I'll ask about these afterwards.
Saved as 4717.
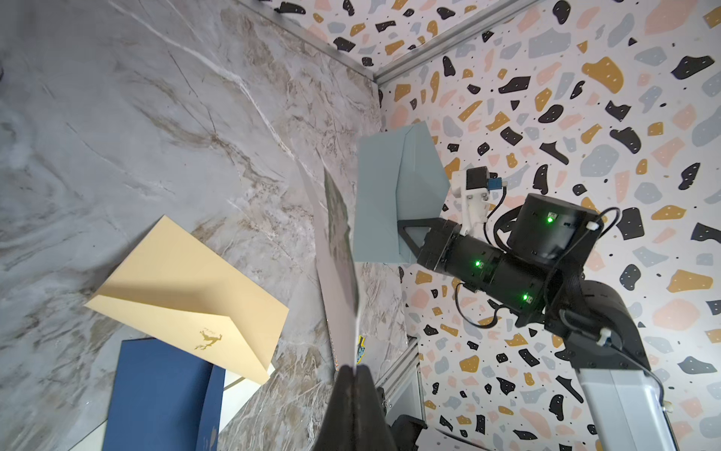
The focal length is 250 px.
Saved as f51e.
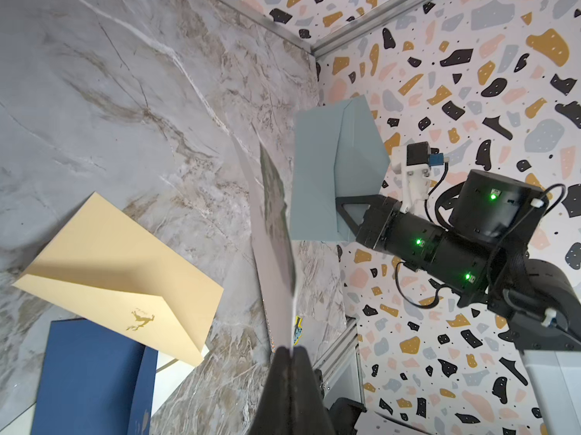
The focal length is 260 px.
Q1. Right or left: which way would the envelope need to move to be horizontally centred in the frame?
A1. Right

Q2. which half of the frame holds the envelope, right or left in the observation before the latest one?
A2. Left

